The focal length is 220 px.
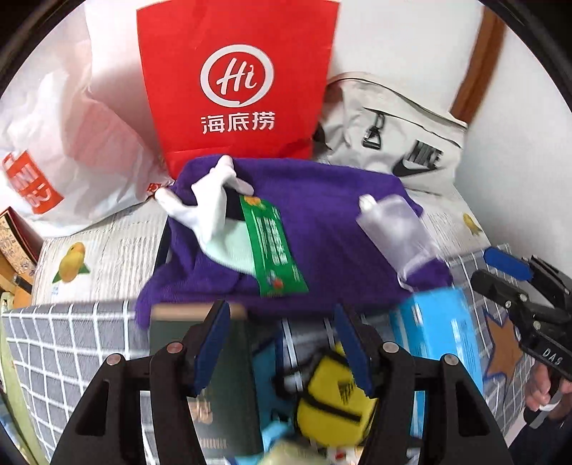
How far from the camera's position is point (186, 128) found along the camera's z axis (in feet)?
0.79

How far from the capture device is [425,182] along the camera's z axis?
338 millimetres

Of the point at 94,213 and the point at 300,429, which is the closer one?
the point at 300,429

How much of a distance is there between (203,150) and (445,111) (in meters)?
0.45

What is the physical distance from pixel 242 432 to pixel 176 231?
19.8 cm

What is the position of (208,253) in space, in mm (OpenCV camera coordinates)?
(-73, 5, 211)

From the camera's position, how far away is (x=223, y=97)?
0.21 metres

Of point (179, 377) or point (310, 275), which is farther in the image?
point (310, 275)

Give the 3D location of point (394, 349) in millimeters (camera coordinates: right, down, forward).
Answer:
(43, 39, 70)

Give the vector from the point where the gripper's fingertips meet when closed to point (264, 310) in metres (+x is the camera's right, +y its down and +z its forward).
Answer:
(-0.015, 0.017, 0.050)

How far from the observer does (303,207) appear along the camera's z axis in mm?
293

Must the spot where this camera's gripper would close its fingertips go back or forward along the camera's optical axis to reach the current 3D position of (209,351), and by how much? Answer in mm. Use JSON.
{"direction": "back", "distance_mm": 50}

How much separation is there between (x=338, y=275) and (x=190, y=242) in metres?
0.17

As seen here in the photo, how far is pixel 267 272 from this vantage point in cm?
21.8

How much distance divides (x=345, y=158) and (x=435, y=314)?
26.5 cm

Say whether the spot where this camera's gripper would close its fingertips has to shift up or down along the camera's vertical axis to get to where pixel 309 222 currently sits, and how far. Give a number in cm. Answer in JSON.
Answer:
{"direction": "up", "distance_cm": 6.9}

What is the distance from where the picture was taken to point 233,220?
0.25 meters

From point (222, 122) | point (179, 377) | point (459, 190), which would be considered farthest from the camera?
point (459, 190)

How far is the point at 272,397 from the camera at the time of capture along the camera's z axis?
172 mm

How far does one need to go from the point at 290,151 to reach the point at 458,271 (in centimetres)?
32.3

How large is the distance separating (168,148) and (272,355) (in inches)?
11.58

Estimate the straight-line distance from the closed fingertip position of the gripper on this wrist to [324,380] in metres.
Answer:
0.10

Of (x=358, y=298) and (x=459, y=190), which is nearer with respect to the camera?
(x=358, y=298)

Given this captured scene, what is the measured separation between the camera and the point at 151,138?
0.26 metres

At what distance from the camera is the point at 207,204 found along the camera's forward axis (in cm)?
20.9

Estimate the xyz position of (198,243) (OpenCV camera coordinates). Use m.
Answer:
(-0.094, -0.006, 0.235)

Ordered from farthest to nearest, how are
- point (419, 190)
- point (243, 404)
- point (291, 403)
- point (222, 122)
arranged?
point (419, 190)
point (222, 122)
point (291, 403)
point (243, 404)
